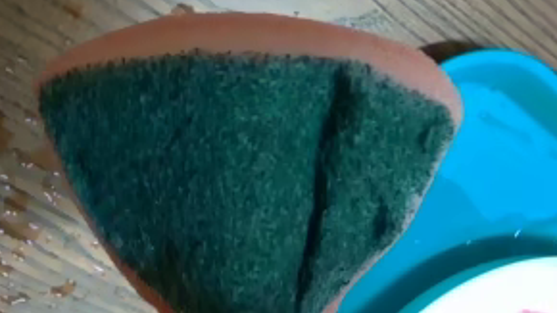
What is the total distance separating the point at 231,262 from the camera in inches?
3.09

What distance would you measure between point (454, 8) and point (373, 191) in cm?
18.9

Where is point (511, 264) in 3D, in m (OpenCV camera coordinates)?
(0.105, 0.048, 0.285)

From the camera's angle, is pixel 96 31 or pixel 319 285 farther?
pixel 96 31

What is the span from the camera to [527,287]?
29.3 centimetres

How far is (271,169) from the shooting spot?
0.079m

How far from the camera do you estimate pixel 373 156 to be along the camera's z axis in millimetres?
83

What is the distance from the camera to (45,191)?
22.1 cm

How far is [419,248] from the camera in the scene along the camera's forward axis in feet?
0.893

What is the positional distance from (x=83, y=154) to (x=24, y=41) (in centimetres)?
14.5

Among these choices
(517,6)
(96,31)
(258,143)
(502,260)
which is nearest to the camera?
(258,143)

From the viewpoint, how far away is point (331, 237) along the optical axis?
82 mm

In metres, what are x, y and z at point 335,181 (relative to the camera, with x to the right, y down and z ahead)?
(0.007, 0.003, 0.082)

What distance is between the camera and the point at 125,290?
0.241 metres

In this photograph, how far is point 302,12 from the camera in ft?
0.766

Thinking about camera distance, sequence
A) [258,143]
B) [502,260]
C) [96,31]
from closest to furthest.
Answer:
[258,143]
[96,31]
[502,260]

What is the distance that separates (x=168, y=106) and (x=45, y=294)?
0.178 metres

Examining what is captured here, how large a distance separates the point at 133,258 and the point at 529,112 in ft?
0.747

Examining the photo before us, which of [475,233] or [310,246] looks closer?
[310,246]

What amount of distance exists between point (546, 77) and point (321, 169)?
0.657 feet

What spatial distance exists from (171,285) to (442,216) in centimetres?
20.9

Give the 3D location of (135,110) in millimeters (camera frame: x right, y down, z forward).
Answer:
(-19, -6, 80)

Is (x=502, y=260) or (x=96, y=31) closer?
(x=96, y=31)
